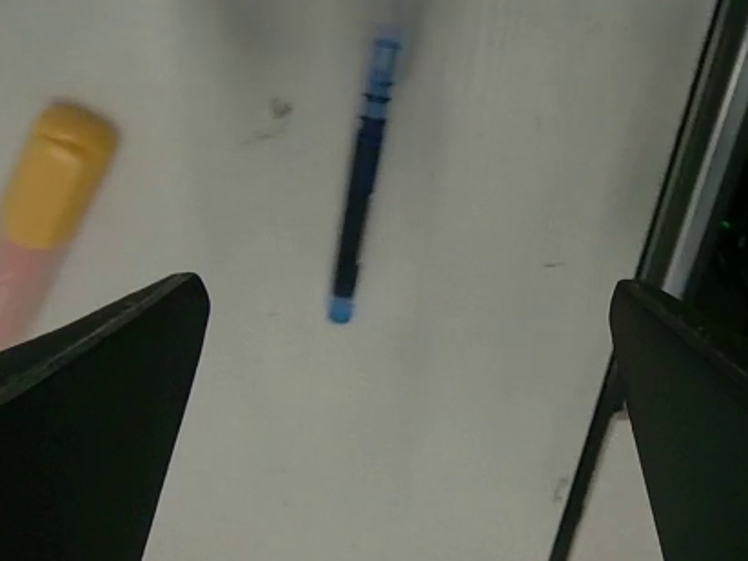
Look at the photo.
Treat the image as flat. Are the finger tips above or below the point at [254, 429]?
above

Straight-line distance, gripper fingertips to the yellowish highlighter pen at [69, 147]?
approx. 0.131m

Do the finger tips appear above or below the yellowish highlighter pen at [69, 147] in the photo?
below

